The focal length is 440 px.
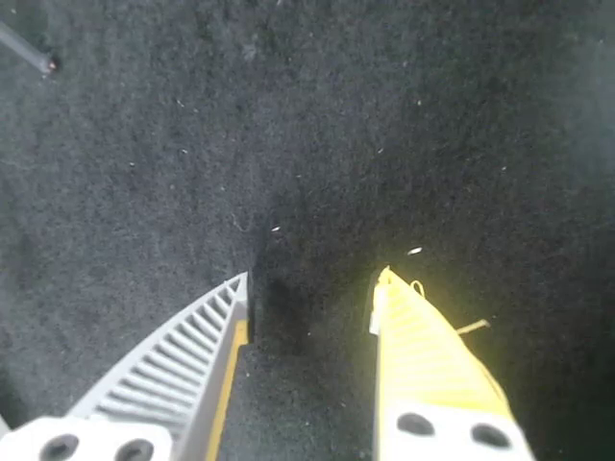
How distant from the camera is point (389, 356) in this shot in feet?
0.293

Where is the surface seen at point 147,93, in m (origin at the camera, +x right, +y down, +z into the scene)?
(-0.042, -0.037, 0.125)

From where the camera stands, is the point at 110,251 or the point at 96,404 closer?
the point at 96,404

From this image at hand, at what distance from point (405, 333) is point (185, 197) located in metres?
0.072

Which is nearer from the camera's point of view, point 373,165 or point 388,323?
point 388,323

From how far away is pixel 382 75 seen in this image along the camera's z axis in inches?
4.75

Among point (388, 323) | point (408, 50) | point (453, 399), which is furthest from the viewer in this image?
point (408, 50)

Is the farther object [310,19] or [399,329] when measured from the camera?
[310,19]

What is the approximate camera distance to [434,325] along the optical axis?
3.74 inches

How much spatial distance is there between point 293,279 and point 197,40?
73 millimetres

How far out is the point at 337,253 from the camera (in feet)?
0.415

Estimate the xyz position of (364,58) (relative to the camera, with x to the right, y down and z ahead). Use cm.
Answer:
(1.9, -4.6, 12.0)

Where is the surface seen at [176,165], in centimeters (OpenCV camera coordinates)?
(-3.5, -1.7, 12.7)

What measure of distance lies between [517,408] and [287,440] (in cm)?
6.8

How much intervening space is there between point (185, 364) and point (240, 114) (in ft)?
0.226

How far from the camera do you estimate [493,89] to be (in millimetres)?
120

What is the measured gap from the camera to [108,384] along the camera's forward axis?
0.086 metres

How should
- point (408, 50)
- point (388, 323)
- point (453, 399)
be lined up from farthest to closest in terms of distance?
1. point (408, 50)
2. point (388, 323)
3. point (453, 399)

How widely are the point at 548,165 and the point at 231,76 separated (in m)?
0.091

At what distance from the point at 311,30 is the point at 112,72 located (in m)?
0.057

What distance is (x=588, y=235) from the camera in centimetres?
12.2

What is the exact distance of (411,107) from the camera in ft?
0.397

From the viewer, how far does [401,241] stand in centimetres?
12.5
